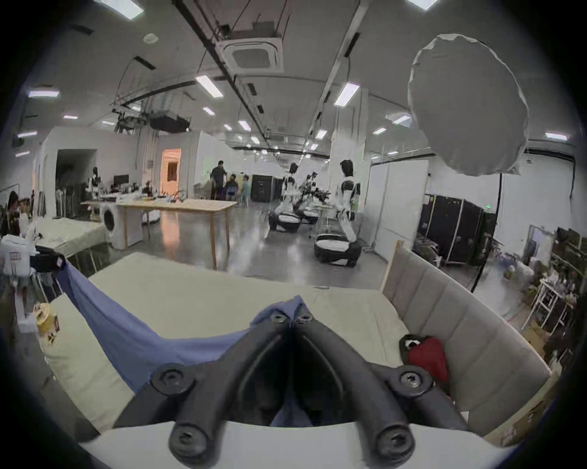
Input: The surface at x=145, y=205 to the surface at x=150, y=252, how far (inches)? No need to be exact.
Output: roughly 33in
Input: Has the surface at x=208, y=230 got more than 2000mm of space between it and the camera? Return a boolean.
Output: true
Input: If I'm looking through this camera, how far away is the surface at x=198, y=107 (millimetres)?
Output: roughly 6096mm
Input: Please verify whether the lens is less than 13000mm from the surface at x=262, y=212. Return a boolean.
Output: true
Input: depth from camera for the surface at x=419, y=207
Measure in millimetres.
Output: roughly 2054mm
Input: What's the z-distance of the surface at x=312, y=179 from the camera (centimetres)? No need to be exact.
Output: roughly 481cm
